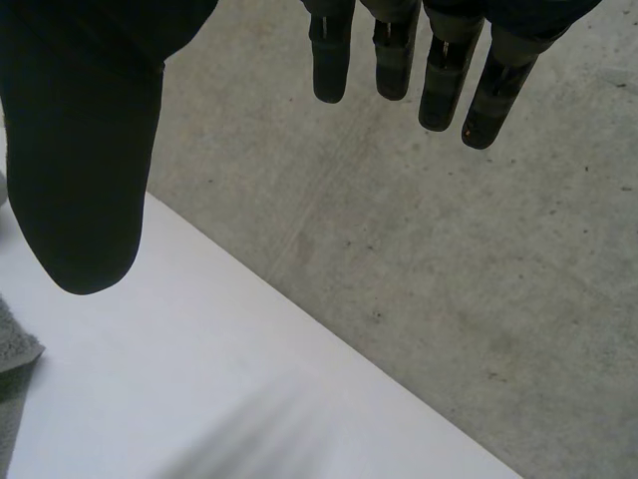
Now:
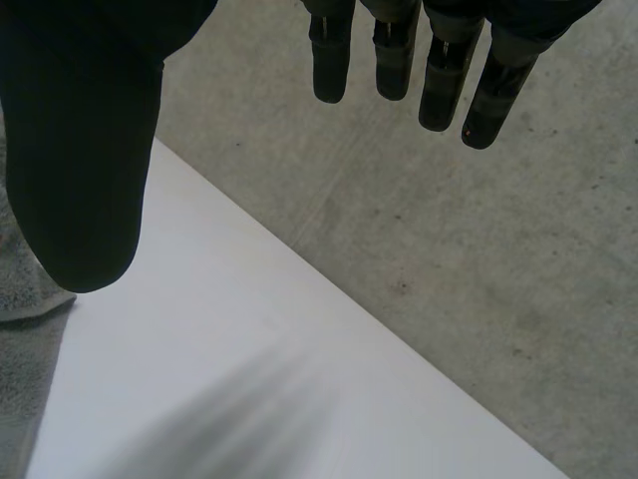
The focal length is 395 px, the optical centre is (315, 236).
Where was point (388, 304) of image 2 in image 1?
[365, 334]
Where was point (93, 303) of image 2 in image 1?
[60, 356]
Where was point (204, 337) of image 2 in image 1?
[176, 385]
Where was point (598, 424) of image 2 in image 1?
[575, 443]
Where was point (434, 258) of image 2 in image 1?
[406, 287]
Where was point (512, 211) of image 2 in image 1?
[478, 237]
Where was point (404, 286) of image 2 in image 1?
[379, 316]
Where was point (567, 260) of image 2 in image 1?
[533, 283]
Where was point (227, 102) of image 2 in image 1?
[198, 140]
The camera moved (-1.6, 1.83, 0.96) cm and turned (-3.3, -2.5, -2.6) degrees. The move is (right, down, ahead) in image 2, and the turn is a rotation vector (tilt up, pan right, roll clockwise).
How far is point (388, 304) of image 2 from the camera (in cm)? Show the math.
Match in image 1: (365, 334)
Lens distortion: small
With the camera's turn undone = (365, 334) rotated by (3.3, 2.5, 2.6) degrees = (378, 313)
Parallax in x = 378 - 388 = -10 px
Pixels from centre = 378 - 315 = 63 px
Depth = (focal length * move right - pixels from centre * move ahead) / parallax = (395 * (-1.6) - 63 * 0.96) / (-10) = (-632 - 60.48) / (-10) = -692.48 / (-10) = 69.2 cm
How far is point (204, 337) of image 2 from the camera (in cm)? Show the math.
Match in image 1: (176, 385)
Lens distortion: small
With the camera's turn undone = (176, 385) rotated by (3.3, 2.5, 2.6) degrees = (192, 352)
Parallax in y = 352 - 337 = 15 px
Pixels from centre = 352 - 236 = 116 px
Depth = (focal length * move down - pixels from centre * move ahead) / parallax = (395 * 1.83 - 116 * 0.96) / 15 = (722.85 - 111.36) / 15 = 611.49 / 15 = 40.8 cm
